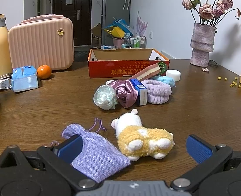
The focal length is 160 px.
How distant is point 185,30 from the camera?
1.283 metres

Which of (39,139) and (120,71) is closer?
(39,139)

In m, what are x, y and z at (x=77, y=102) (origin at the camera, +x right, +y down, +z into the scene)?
(-0.129, 0.012, 0.473)

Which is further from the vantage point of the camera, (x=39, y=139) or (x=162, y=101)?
(x=162, y=101)

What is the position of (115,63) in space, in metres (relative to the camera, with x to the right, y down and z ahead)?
(-0.018, -0.128, 0.610)

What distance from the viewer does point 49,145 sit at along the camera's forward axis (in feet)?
1.038

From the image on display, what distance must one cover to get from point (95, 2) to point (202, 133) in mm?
4871

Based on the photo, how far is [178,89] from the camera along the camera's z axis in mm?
557

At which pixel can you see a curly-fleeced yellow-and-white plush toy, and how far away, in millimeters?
(144, 136), 277 millimeters

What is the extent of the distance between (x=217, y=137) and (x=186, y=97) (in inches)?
7.95

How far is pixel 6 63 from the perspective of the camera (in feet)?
2.049

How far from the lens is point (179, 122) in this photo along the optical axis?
389mm

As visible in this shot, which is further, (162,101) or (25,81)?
(25,81)

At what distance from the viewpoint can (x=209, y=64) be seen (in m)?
0.867

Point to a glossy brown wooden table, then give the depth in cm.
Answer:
(201, 98), 49.9 cm

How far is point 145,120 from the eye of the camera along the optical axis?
0.400 metres

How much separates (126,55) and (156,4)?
1.384 m

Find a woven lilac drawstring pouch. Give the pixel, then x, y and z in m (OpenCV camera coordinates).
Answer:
(96,151), at (-0.040, 0.088, 0.259)

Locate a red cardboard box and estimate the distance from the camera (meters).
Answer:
(127, 63), 0.615 meters

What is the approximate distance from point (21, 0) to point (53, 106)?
2710 millimetres

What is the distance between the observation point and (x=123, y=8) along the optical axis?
2888mm
